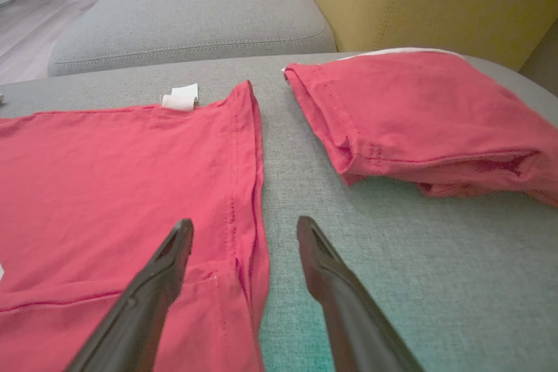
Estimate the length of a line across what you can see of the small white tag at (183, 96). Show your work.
Real size ≈ 2.9 cm
Edge pixels: (163, 96), (197, 96)
Size in pixels = 197 - 163 = 34 px
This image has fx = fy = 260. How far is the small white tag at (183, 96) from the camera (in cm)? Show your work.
Depth = focal length · real size / size in pixels = 260 · 2.9 / 34 = 22.2 cm
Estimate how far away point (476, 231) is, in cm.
14.0
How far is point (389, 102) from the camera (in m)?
0.153
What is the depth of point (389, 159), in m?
0.135
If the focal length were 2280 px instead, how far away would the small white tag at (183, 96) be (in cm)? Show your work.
Depth = focal length · real size / size in pixels = 2280 · 2.9 / 34 = 194.5 cm
